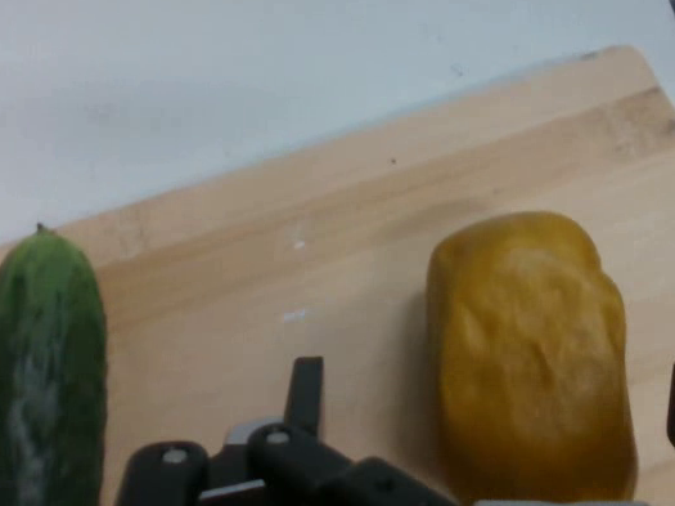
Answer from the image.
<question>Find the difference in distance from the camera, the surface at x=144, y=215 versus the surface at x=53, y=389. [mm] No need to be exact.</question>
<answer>57 mm</answer>
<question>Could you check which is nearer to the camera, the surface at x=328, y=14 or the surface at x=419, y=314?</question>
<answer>the surface at x=419, y=314</answer>
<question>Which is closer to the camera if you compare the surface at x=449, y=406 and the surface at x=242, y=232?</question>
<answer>the surface at x=449, y=406</answer>
